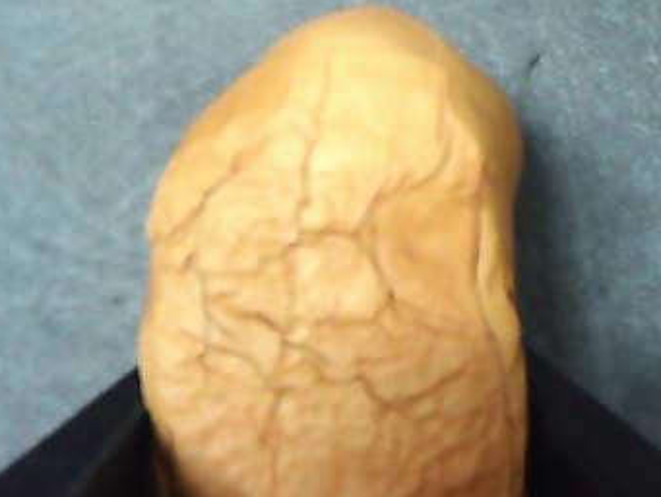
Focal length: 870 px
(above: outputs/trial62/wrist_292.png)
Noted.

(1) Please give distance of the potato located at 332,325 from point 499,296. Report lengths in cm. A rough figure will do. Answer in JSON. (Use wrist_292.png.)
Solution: {"result_cm": 2}
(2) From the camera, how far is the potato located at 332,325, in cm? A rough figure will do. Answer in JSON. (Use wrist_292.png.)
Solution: {"result_cm": 9}
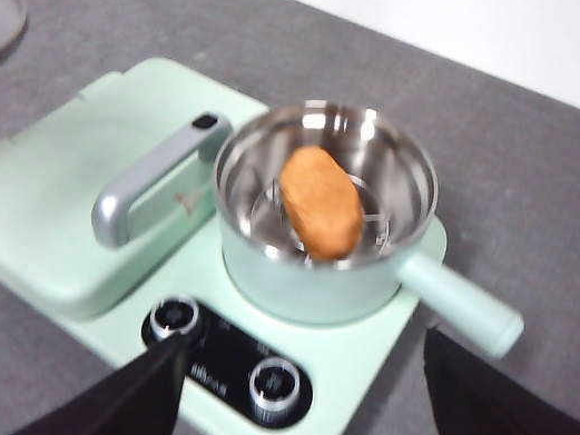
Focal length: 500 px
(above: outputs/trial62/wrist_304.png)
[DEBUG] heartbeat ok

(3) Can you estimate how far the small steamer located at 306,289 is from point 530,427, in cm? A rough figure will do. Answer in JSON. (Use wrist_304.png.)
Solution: {"result_cm": 25}
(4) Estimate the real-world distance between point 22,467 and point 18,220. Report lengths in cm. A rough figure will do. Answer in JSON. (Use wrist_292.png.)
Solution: {"result_cm": 7}
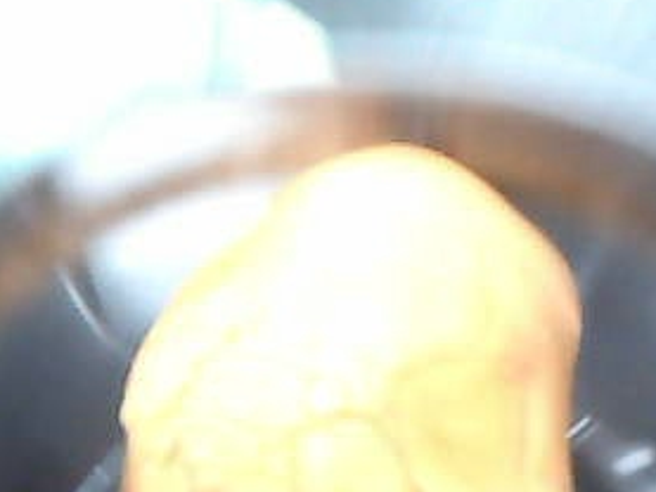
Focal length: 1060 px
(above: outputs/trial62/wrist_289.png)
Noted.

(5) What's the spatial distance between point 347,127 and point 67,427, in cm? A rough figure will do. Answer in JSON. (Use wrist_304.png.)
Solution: {"result_cm": 33}
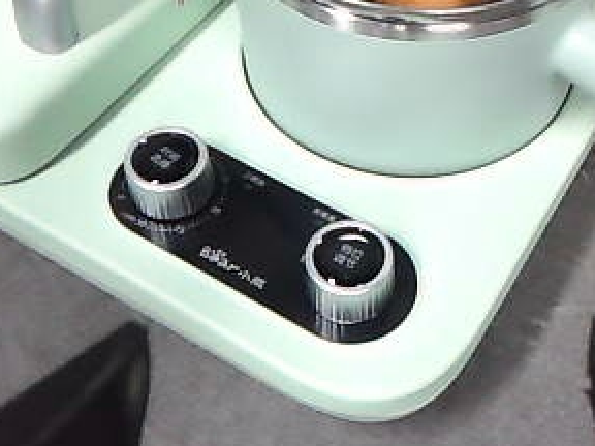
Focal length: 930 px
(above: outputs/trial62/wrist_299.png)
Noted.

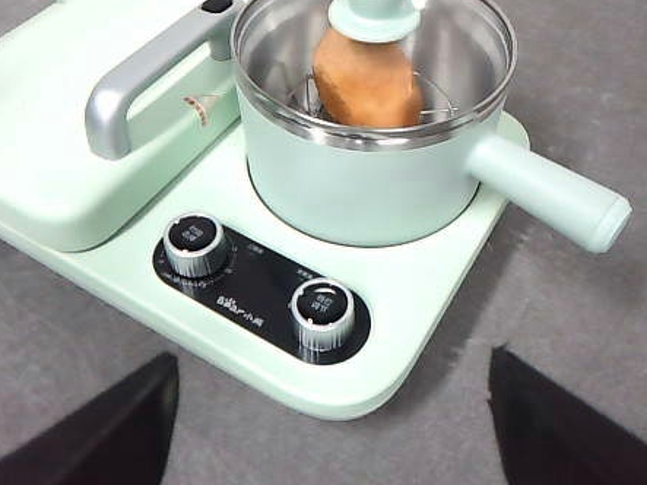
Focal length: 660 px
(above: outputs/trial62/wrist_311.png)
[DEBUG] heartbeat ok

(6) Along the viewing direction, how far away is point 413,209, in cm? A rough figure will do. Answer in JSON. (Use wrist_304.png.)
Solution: {"result_cm": 36}
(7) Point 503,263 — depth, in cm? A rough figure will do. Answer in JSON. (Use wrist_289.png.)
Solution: {"result_cm": 10}
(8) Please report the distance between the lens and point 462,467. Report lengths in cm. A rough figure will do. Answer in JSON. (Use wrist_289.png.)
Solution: {"result_cm": 9}
